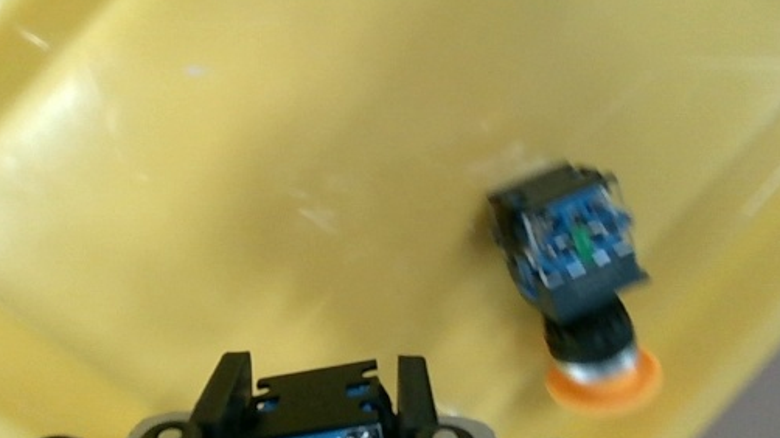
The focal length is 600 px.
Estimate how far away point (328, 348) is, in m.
0.207
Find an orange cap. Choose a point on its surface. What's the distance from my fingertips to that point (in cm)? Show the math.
Where the fingertips would meet: pixel (327, 390), depth ≈ 16.4 cm
Orange cap: pixel (606, 387), depth ≈ 20.3 cm
Ahead = object depth - fingertip depth = 20.3 - 16.4 = 3.9 cm
Right of the fingertips ≈ 9.2 cm
Down from the fingertips ≈ 1.4 cm
Distance = sqrt(ahead^2 + right^2 + down^2) = sqrt(3.9^2 + 9.2^2 + 1.4^2) = 10.1 cm
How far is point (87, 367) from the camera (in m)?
0.189
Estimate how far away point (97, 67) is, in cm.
17.4
